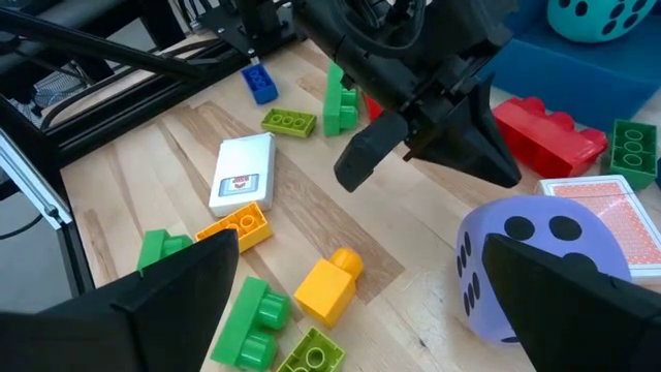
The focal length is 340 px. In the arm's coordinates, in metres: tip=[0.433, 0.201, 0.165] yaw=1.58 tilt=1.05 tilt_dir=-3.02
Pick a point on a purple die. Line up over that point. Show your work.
Purple die: at (547, 221)
Spot straight below the gripper: (393, 361)
Error right in the picture ~ 0.108 m
Error up in the picture ~ 0.060 m
Picture right, in the arm's axes = (cos(yaw), sin(yaw)) = (cos(1.58), sin(1.58)) = (-0.009, 1.000)
Picture up, in the arm's axes = (-sin(yaw), cos(yaw)) = (-1.000, -0.009)
Move = error right * picture right + error up * picture up = 0.108 * (-0.009, 1.000) + 0.060 * (-1.000, -0.009) = (-0.061, 0.107) m
Goal = tip + move = (0.433, 0.201) + (-0.061, 0.107) = (0.372, 0.308) m
Distance to move = sqrt((-0.061)**2 + 0.107**2) = 0.123 m
Lined up before moving (within 0.02 m)? 0.123 >= 0.02, so no
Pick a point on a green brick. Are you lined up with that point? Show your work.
Green brick: at (244, 349)
Spot straight below the gripper: (393, 361)
Error right in the picture ~ -0.103 m
Error up in the picture ~ 0.005 m
Picture right, in the arm's axes = (cos(yaw), sin(yaw)) = (cos(1.58), sin(1.58)) = (-0.009, 1.000)
Picture up, in the arm's axes = (-sin(yaw), cos(yaw)) = (-1.000, -0.009)
Move = error right * picture right + error up * picture up = -0.103 * (-0.009, 1.000) + 0.005 * (-1.000, -0.009) = (-0.004, -0.103) m
Goal = tip + move = (0.433, 0.201) + (-0.004, -0.103) = (0.429, 0.098) m
Distance to move = sqrt((-0.004)**2 + (-0.103)**2) = 0.103 m
Lined up (within 0.02 m)? 0.103 >= 0.02, so no
